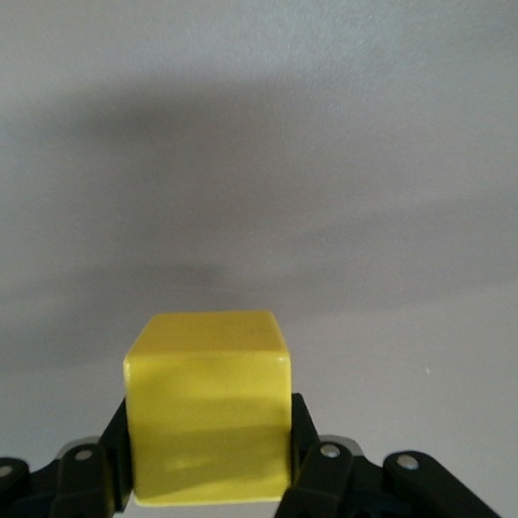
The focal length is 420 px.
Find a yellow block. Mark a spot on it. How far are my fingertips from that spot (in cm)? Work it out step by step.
Where the fingertips would meet: pixel (214, 412), depth ≈ 16.4 cm
Yellow block: pixel (207, 375), depth ≈ 11.8 cm
Ahead = object depth - fingertip depth = 11.8 - 16.4 = -4.6 cm
Right of the fingertips ≈ 0.1 cm
Down from the fingertips ≈ -2.7 cm
Distance = sqrt(ahead^2 + right^2 + down^2) = sqrt((-4.6)^2 + 0.1^2 + (-2.7)^2) = 5.3 cm
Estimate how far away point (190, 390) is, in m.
0.119
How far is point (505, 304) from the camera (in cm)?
24.6
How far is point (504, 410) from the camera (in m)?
0.277
